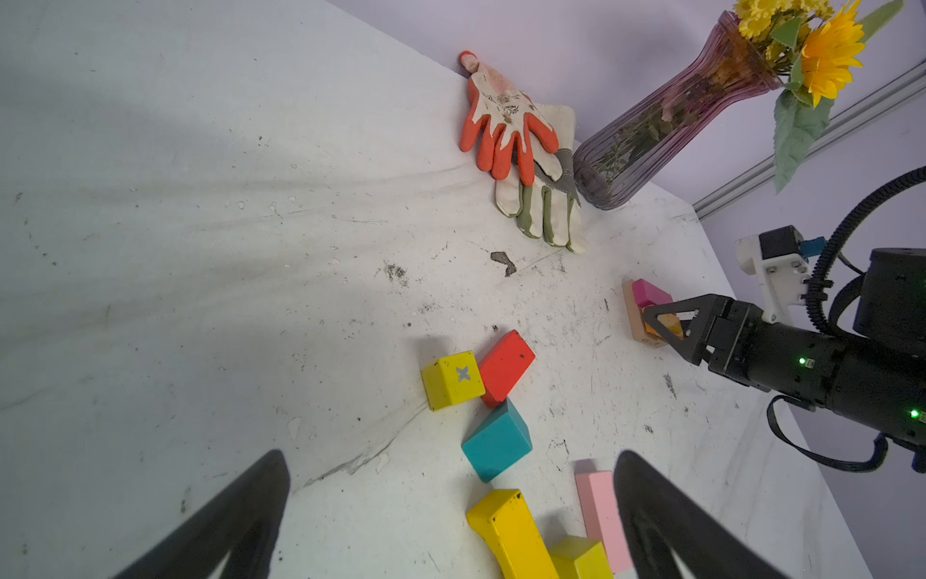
1. After exchanging the two side halves of this picture, would the left half contain the pink bar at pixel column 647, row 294?
yes
2. In the camera image, which way does the gripper travel when it goes straight from the pink bar over to the yellow cube at pixel column 451, row 377: right or left?
left
3. If the pink block at pixel column 593, row 483 and the yellow cube at pixel column 451, row 377 traded places in a tray, with the pink block at pixel column 593, row 483 moving to where the yellow cube at pixel column 451, row 377 is, which way in the image would the pink block at pixel column 593, row 483 move, left or right?
left
4. Suppose the yellow block at pixel column 499, row 517 and the pink bar were shifted, keeping their distances from the camera, so it looked straight through both. Which would be at the back, the yellow block at pixel column 499, row 517 or the pink bar?
the pink bar
